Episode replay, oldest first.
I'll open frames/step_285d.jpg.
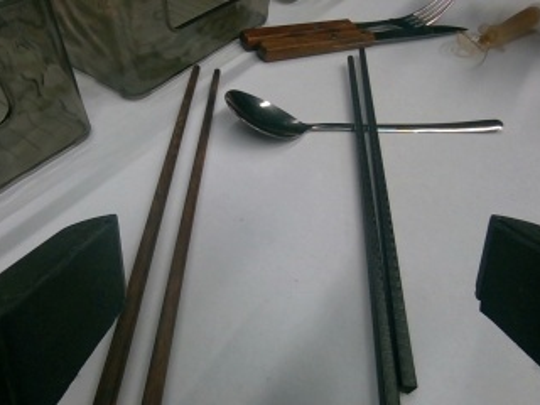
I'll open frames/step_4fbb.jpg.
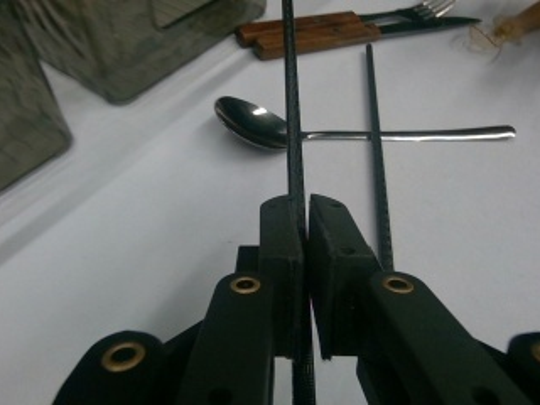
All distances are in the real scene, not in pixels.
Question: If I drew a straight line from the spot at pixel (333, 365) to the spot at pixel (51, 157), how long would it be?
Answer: About 0.164 m.

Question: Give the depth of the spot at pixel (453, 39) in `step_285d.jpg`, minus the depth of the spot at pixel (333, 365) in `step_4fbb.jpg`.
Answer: 0.189 m.

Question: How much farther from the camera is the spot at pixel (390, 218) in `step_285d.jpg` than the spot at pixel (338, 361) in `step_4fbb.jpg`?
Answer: 0.051 m.

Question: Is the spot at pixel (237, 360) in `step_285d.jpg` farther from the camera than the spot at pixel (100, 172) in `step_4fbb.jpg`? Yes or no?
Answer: No.

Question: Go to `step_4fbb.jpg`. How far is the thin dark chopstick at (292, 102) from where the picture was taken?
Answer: About 0.148 m.

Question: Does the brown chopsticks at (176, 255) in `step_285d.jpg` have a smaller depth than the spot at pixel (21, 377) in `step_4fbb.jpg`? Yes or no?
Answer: No.

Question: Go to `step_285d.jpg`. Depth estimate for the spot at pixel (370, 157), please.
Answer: About 0.216 m.

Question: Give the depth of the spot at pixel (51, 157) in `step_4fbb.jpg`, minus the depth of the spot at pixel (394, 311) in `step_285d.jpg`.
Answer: 0.029 m.

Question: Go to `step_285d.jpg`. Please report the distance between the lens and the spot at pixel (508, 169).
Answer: About 0.223 m.

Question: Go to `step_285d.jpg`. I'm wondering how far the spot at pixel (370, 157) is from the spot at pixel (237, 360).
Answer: About 0.136 m.

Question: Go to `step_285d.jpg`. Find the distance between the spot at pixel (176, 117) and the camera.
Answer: About 0.220 m.

